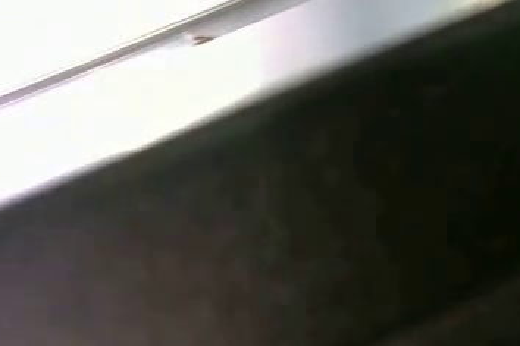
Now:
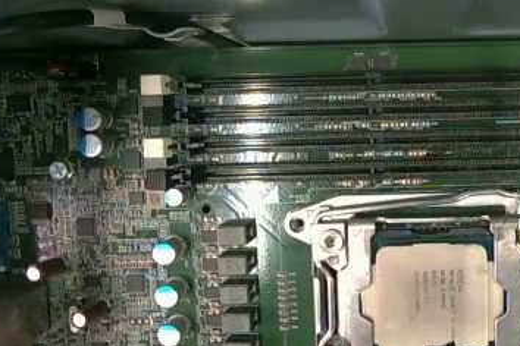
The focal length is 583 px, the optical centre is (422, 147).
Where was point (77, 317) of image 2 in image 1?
out of view
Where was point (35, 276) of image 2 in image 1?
out of view
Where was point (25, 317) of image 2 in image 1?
out of view
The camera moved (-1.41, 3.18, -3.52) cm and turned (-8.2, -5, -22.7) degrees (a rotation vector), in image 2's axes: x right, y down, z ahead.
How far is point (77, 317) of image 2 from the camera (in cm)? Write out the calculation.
Same point in image 1: out of view, so can't triangulate
Estimated depth: about 19.8 cm
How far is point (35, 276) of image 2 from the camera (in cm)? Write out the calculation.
Same point in image 1: out of view, so can't triangulate
Estimated depth: about 19.6 cm
